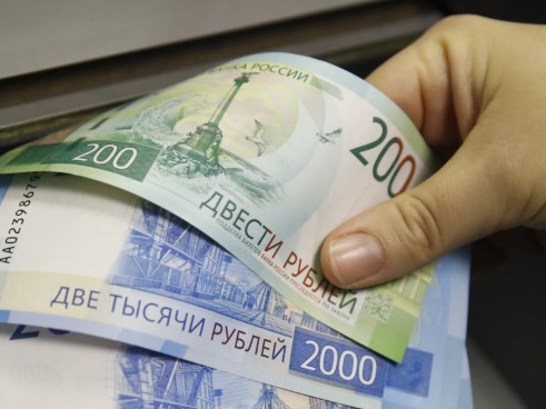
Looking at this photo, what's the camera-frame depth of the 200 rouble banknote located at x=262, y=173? 13.2 inches.
